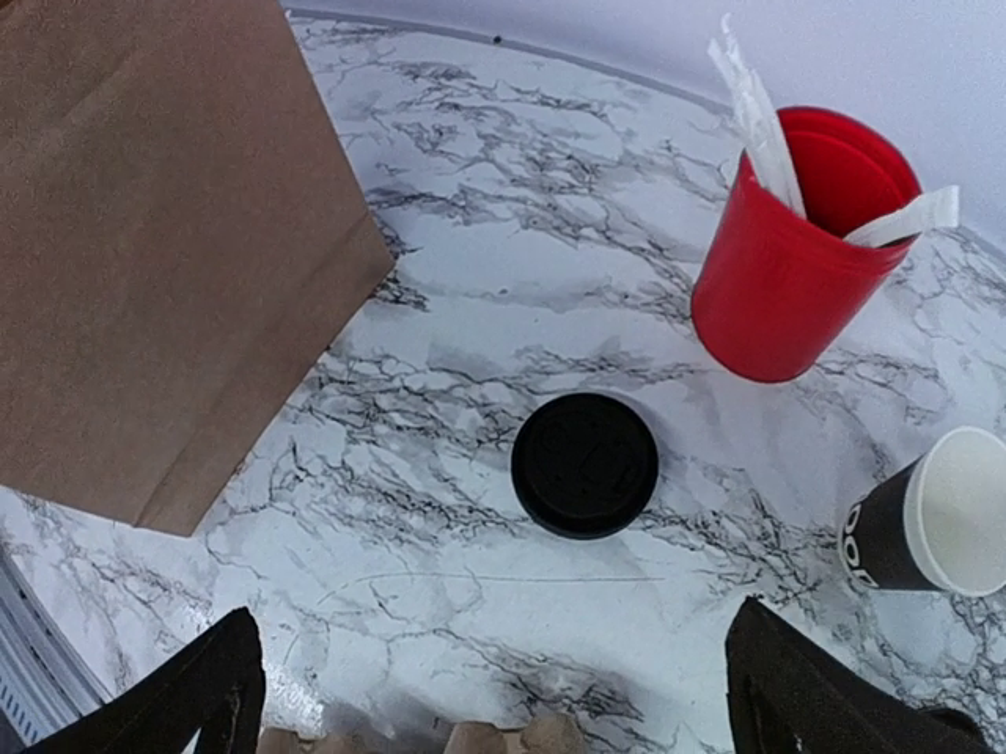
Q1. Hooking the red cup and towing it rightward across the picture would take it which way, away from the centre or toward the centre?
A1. away from the centre

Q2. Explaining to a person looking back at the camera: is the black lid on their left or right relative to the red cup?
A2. right

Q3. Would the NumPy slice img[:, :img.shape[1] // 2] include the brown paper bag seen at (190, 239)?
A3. yes

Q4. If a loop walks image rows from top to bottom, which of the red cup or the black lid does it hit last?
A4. the black lid

